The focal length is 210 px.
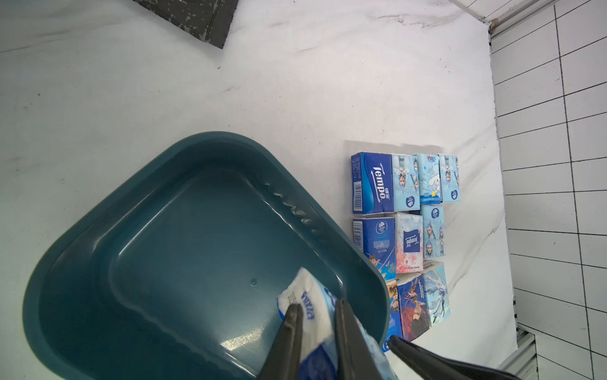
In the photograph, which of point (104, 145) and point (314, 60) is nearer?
point (104, 145)

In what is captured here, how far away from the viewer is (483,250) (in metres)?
0.439

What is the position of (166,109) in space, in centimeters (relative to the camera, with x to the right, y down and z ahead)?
(-13.2, -6.8, 19.0)

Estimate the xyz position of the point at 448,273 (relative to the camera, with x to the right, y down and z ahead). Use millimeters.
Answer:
(235, 136, 374)

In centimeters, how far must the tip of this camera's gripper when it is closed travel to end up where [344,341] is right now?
2.7

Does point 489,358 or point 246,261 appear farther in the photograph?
point 489,358

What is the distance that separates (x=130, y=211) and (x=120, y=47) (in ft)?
0.429

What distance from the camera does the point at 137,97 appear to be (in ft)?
0.593

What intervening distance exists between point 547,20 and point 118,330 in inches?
33.10

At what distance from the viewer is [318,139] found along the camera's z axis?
0.264 meters

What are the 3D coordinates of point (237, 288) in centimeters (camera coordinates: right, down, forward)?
(-7.4, 8.9, 20.7)

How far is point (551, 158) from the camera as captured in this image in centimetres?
46.1

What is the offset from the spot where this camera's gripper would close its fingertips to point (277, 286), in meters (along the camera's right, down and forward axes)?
(-0.039, 0.044, 0.130)

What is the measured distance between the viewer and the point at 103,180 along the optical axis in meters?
0.168

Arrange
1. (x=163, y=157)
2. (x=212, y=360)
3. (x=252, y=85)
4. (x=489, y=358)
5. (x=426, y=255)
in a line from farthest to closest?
(x=489, y=358) → (x=426, y=255) → (x=252, y=85) → (x=212, y=360) → (x=163, y=157)

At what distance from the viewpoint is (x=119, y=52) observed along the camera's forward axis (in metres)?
0.177

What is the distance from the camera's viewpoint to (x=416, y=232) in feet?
0.979

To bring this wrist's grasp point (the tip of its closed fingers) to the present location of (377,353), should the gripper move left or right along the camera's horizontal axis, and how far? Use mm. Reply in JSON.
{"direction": "right", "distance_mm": 25}

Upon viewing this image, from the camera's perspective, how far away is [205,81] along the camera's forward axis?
0.206 m

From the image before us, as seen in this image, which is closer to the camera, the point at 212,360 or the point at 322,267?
the point at 212,360

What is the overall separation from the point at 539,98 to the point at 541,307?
1.456 ft

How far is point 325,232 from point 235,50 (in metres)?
0.198

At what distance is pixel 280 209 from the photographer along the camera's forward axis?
8.95 inches

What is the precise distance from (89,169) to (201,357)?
6.74 inches

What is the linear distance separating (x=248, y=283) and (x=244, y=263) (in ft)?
0.063

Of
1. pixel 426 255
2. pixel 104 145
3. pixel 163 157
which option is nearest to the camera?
pixel 163 157

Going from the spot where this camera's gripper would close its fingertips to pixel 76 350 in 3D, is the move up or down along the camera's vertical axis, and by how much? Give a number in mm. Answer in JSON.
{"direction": "down", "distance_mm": 32}
